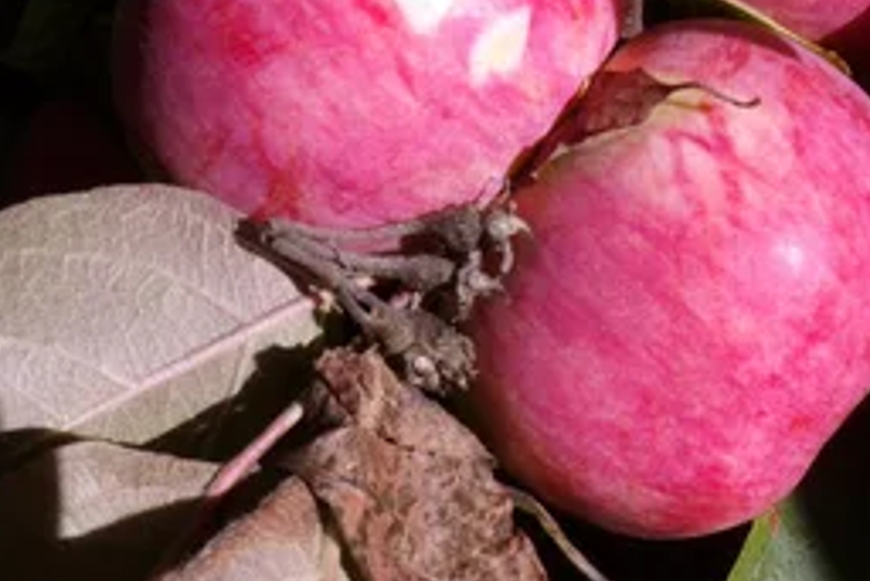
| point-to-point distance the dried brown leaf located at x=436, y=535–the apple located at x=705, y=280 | 5 cm. |
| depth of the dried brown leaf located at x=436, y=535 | 31 cm. |
